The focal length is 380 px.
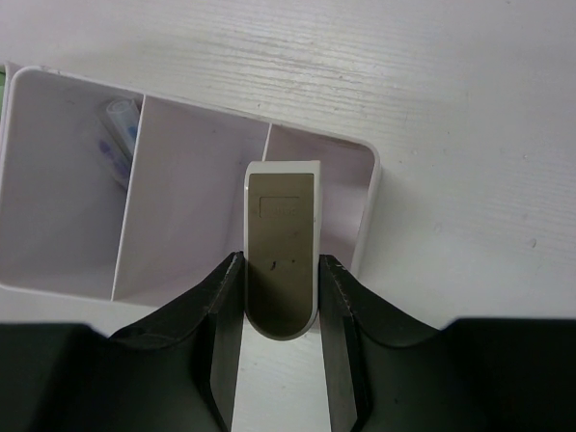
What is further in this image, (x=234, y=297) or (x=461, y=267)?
(x=461, y=267)

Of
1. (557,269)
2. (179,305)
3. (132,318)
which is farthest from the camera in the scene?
(132,318)

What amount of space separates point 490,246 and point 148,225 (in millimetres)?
193

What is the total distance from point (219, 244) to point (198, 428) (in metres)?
0.189

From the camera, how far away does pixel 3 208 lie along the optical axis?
0.517 ft

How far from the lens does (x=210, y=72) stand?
270mm

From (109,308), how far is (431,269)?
246mm

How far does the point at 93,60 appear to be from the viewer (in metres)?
0.296

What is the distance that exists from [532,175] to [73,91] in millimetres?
244

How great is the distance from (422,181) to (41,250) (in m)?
0.212

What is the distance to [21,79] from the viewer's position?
15.0 centimetres

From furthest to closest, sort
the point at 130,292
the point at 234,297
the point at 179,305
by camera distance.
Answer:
the point at 130,292, the point at 234,297, the point at 179,305

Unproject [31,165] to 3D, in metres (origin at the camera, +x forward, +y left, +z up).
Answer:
(0.164, 0.113, 0.022)

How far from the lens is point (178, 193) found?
19.6 cm

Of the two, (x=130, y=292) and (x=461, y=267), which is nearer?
(x=130, y=292)

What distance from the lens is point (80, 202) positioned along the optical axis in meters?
0.193

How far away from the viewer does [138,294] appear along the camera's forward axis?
0.177m

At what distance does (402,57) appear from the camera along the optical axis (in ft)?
0.770

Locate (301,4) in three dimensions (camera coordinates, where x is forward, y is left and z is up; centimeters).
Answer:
(25.0, -0.9, 14.1)

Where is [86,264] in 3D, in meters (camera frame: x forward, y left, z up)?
(0.197, 0.106, -0.026)

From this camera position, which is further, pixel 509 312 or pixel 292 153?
pixel 509 312

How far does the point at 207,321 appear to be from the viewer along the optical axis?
0.083 metres

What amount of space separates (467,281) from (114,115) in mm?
216
